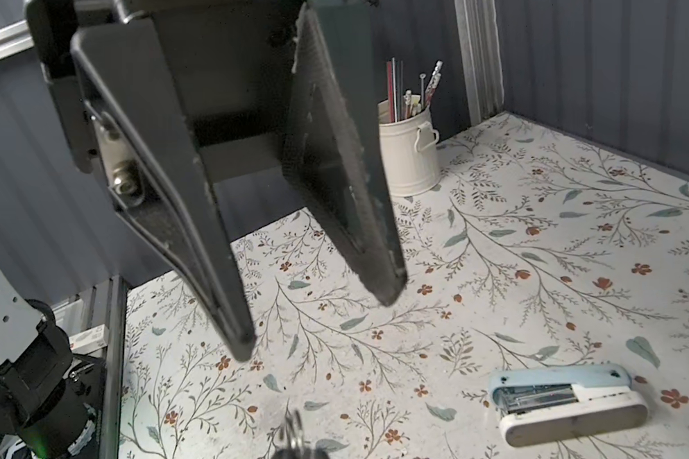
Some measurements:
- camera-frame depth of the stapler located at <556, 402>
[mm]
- 360 mm
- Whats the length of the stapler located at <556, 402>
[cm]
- 9.8 cm
